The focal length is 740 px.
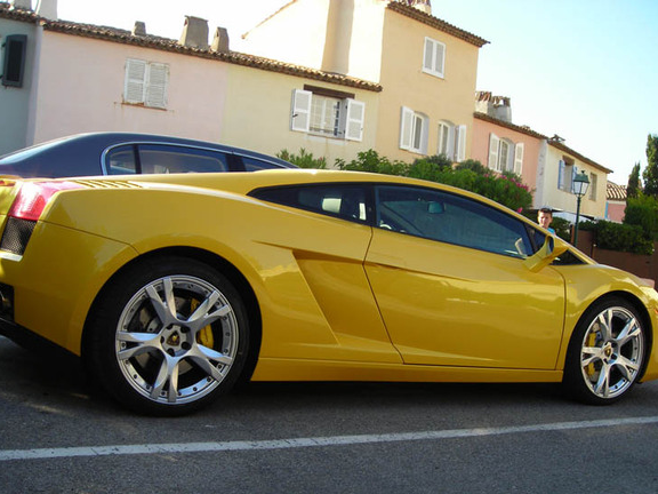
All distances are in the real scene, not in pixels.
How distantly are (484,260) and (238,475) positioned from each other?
2.19 m

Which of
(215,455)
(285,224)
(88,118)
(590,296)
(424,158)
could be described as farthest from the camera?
(424,158)

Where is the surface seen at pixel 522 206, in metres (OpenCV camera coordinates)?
(5.89, -1.23, 22.61)

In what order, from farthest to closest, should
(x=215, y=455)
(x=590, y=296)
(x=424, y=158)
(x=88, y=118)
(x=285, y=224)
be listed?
1. (x=424, y=158)
2. (x=88, y=118)
3. (x=590, y=296)
4. (x=285, y=224)
5. (x=215, y=455)

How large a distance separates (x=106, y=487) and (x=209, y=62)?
21405mm

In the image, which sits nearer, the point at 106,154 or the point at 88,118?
the point at 106,154

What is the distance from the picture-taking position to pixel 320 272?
3.93m

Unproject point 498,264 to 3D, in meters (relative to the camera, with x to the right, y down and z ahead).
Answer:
(1.04, 0.11, 4.55)

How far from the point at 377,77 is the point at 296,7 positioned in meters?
7.22

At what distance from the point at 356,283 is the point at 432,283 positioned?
0.49 meters

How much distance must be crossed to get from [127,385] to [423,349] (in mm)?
1661

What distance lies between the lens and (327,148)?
25407 millimetres

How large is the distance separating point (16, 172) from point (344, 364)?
297cm

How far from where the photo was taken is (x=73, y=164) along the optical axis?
554 cm

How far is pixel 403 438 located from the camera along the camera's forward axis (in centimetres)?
376

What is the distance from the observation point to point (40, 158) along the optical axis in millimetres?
5541

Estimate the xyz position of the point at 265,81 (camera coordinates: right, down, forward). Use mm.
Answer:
(-2038, -5308, 23947)

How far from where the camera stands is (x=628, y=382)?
5.08 meters

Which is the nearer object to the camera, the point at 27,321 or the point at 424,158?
the point at 27,321

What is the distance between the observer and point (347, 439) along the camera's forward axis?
363cm

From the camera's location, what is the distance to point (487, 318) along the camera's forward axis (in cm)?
441

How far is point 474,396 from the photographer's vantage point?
4.97 meters

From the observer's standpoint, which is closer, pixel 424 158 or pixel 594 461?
pixel 594 461
